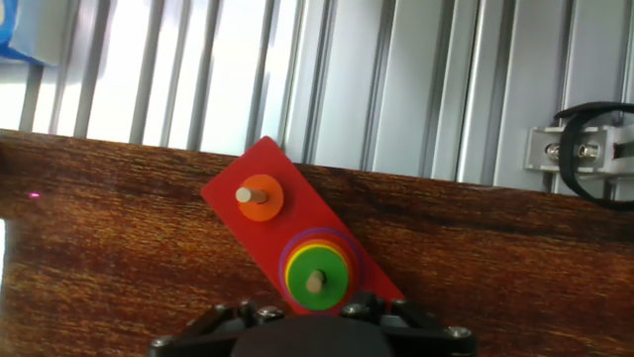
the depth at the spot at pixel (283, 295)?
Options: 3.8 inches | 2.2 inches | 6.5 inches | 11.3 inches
11.3 inches

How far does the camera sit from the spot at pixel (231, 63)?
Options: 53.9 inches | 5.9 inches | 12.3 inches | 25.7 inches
12.3 inches

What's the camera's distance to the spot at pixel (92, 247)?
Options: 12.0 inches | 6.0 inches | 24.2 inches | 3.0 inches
12.0 inches

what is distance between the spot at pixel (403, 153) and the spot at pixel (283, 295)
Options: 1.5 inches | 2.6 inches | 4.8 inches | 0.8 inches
4.8 inches

